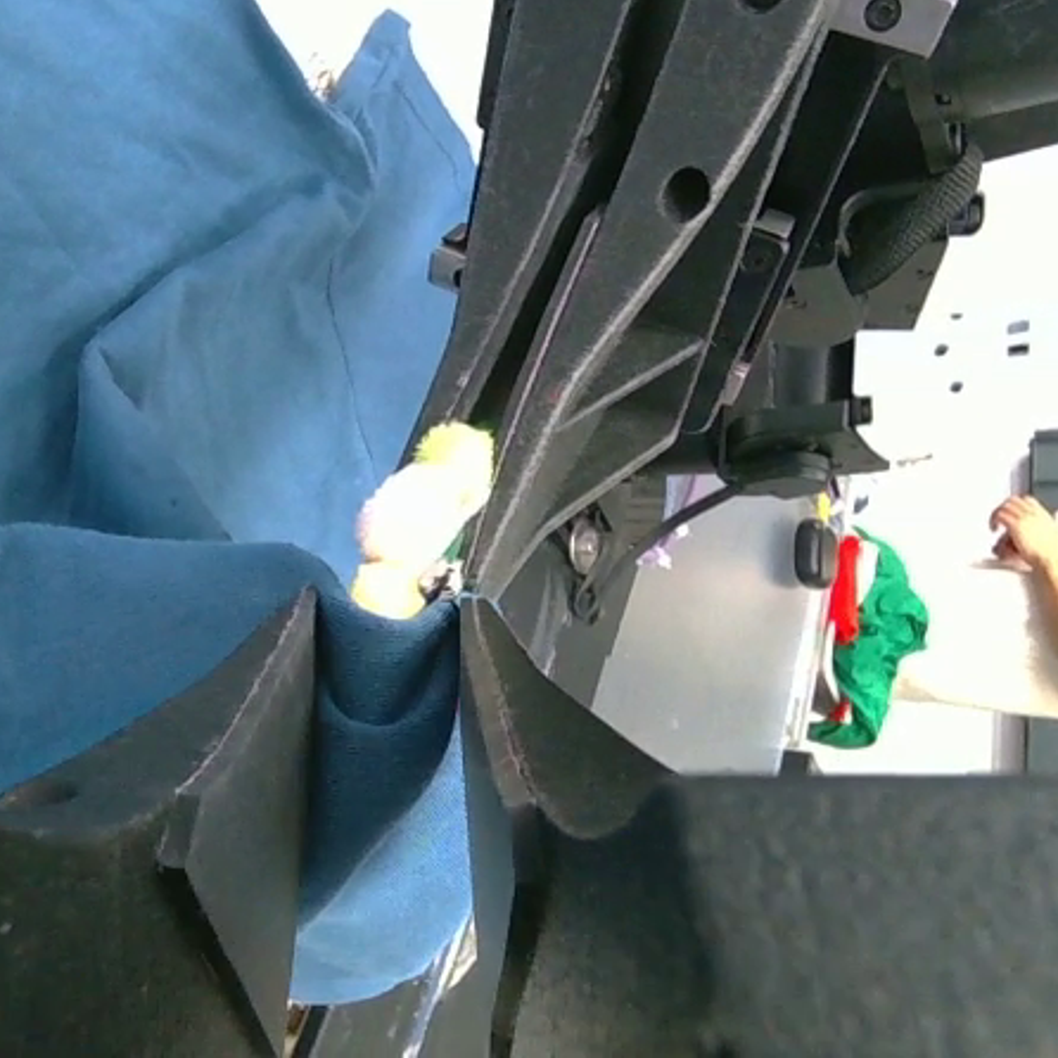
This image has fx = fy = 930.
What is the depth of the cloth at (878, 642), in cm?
119.1
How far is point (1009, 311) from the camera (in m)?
0.398
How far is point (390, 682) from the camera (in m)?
0.132
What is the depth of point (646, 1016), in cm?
3.8
